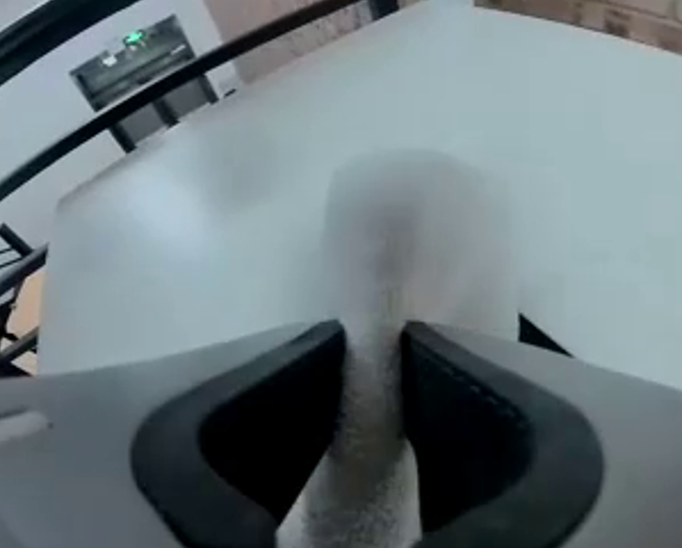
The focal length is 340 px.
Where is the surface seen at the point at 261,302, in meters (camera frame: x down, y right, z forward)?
(0.018, -0.047, 0.210)

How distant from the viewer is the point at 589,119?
19.7 centimetres

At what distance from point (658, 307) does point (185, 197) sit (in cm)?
34.5

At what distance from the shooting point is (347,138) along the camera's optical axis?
0.270 metres

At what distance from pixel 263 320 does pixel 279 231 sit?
6.5 cm

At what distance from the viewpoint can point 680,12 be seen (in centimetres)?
26.1

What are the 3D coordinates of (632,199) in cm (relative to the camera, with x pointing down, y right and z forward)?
(-3.2, 17.2, 16.0)

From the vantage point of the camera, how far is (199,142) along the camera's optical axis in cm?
34.5

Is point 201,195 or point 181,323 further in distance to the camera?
point 201,195

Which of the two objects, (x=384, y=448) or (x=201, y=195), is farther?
(x=201, y=195)

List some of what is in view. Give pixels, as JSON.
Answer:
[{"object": "cloth", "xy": [395, 245]}]

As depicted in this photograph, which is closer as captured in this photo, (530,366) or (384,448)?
(530,366)

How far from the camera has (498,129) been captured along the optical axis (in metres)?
0.222

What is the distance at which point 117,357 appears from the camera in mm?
220

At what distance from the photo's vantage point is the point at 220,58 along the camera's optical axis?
565mm

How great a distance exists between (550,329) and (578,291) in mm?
26

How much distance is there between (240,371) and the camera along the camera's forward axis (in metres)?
0.084

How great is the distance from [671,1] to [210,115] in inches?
27.53
